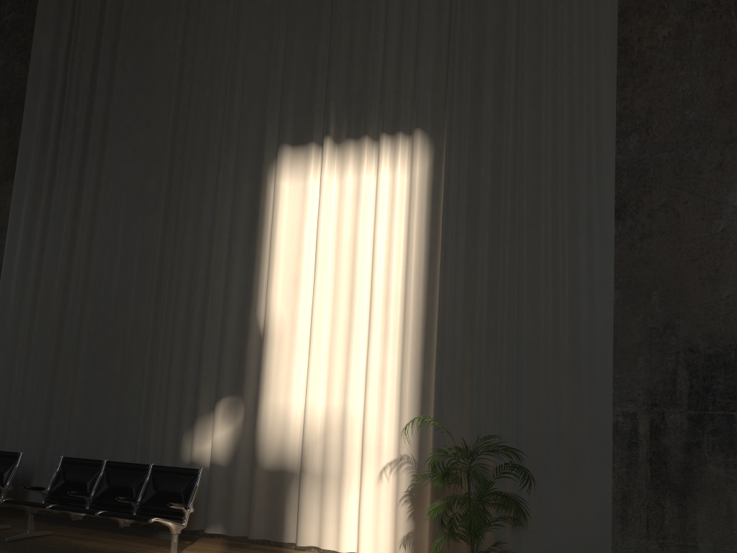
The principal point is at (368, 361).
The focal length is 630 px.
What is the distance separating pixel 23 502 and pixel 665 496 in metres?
5.95

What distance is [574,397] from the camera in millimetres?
5737

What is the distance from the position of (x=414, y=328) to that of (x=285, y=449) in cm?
187

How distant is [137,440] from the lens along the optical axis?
734 centimetres

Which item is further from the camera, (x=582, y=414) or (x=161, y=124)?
(x=161, y=124)

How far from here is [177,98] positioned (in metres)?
7.80

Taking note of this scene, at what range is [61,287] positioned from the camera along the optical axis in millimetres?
8072

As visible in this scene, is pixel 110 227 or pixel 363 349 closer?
pixel 363 349

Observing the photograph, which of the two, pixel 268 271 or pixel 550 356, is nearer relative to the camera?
pixel 550 356

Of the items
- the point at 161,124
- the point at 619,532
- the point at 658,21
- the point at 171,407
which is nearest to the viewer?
the point at 619,532

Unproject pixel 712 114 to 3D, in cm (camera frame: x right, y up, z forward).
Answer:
(313, 225, 576)

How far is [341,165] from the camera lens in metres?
6.91

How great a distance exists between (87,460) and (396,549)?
3.39 metres

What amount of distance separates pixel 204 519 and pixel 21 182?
5.35m

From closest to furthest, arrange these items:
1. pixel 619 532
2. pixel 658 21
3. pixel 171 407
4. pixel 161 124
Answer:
pixel 619 532
pixel 658 21
pixel 171 407
pixel 161 124

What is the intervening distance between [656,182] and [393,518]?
4.03 metres

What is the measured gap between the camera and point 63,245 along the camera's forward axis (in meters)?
8.13

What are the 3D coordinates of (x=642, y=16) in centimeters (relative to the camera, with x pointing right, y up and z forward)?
(264, 332, 609)

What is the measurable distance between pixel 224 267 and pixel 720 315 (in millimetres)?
5137

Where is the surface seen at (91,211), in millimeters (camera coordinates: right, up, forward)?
(-3521, 1917, 8049)

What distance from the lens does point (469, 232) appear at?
20.6 feet

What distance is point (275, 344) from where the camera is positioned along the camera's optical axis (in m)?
6.90

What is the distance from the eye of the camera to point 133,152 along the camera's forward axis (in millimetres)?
7952
